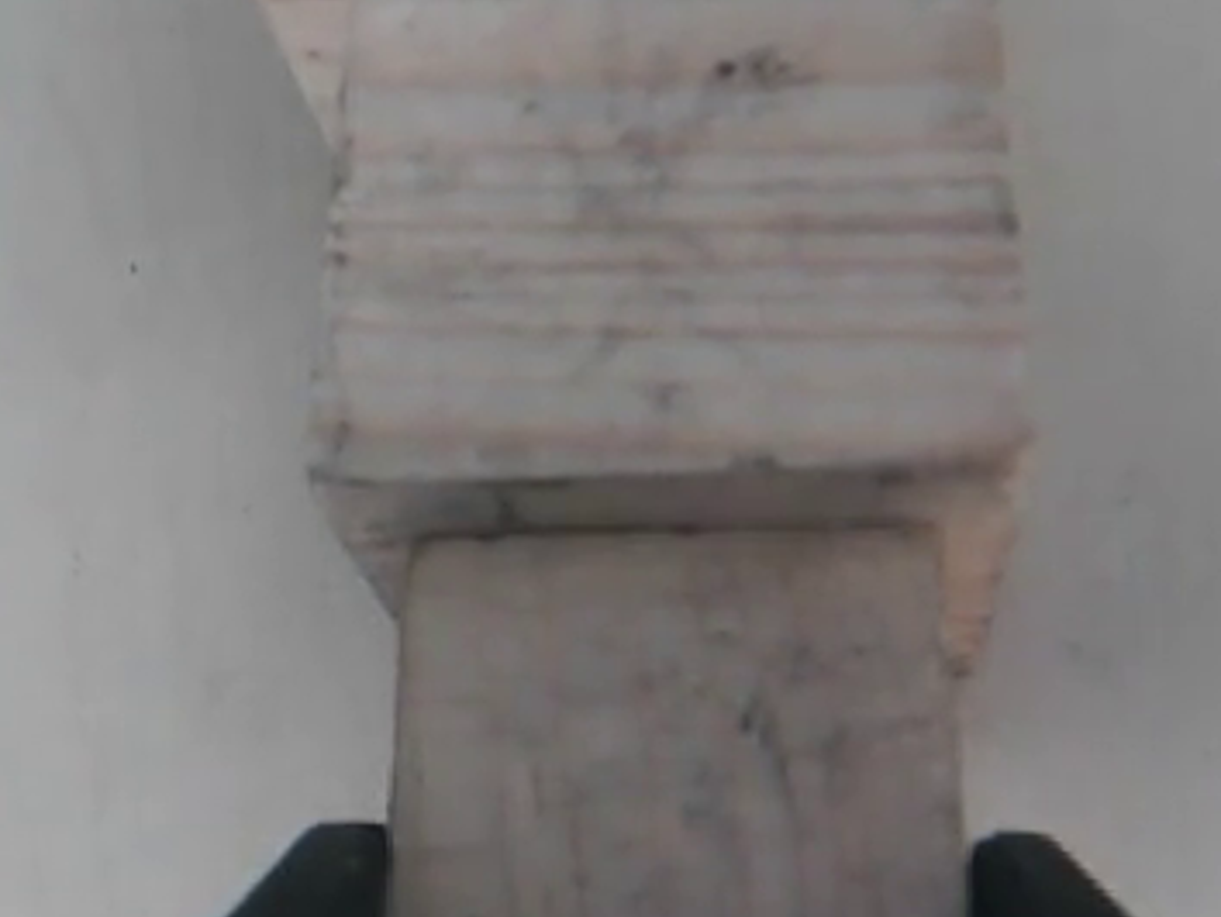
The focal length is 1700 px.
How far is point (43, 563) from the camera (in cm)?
17.1
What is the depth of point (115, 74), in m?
0.20
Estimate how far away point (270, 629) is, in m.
0.17
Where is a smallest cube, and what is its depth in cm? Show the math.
Location: (677, 808)
Edge pixels: (391, 830), (964, 830)
Size in the image = 964 - 391 = 573 px
Actual size ≈ 3.9 cm
Distance = focal length * actual size / size in the image = 1700 * 3.9 / 573 = 11.6 cm
